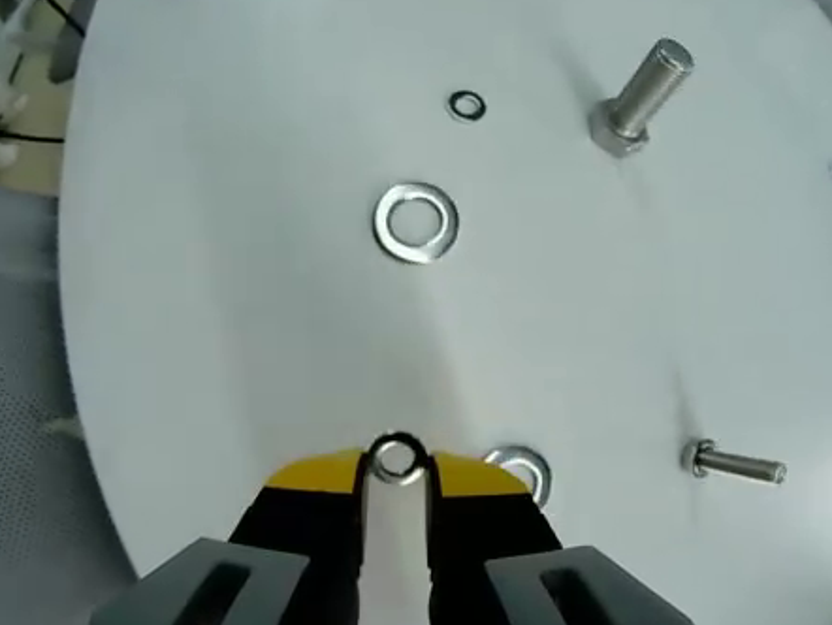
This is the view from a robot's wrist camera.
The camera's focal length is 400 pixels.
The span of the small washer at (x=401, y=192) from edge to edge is 3.4 centimeters.
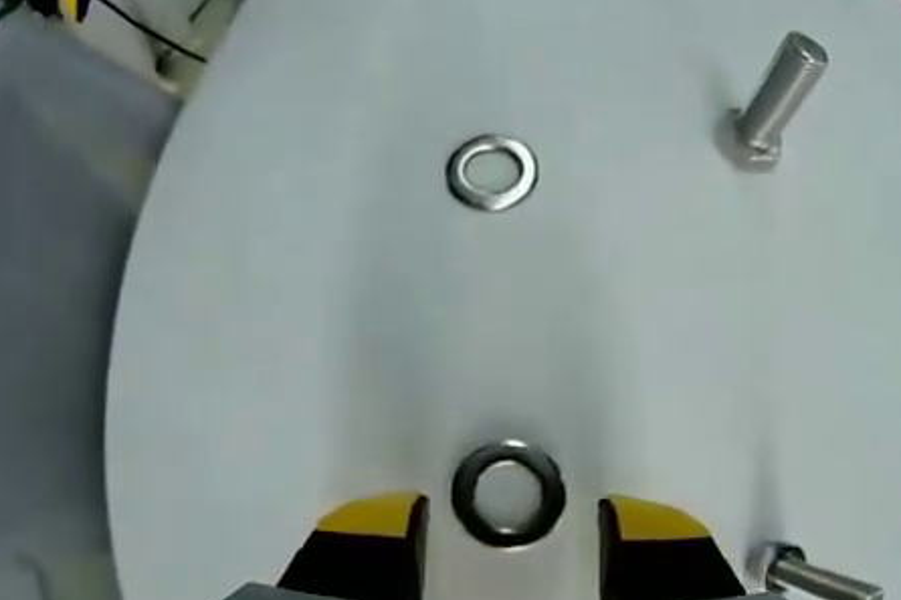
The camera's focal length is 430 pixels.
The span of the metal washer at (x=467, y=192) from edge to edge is 3.4 centimeters.
